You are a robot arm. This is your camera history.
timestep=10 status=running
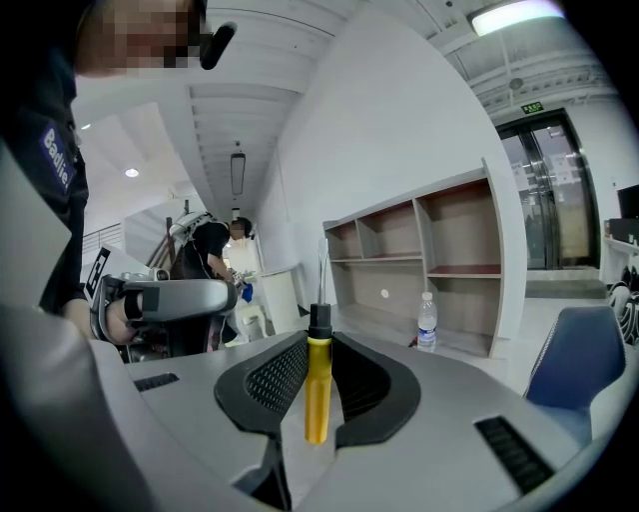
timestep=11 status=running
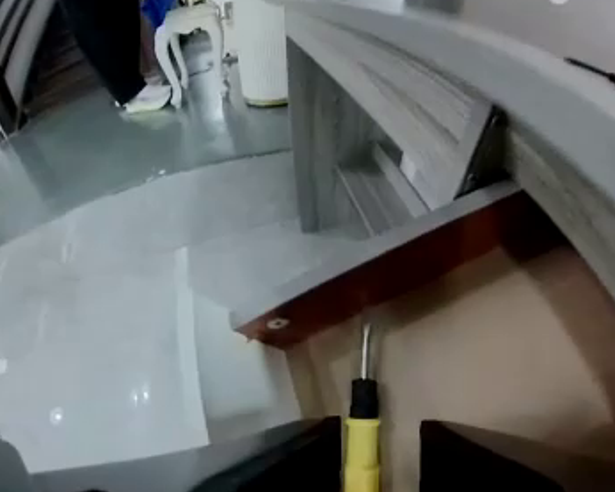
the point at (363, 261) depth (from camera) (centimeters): 13.5
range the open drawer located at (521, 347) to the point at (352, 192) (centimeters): 69.0
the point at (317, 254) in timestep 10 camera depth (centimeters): 137.8
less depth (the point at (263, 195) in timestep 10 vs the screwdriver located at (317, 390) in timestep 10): screwdriver located at (317, 390) in timestep 10
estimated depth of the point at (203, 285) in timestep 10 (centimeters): 9.6
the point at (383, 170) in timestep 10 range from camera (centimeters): 65.0
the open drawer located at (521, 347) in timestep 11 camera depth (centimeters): 11.9
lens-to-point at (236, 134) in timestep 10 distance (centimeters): 149.8
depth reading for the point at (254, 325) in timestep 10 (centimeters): 178.7
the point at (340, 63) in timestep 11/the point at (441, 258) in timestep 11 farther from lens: point at (340, 63) in timestep 11
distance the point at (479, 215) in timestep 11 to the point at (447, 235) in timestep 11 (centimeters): 2.1
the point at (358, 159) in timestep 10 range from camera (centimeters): 76.0
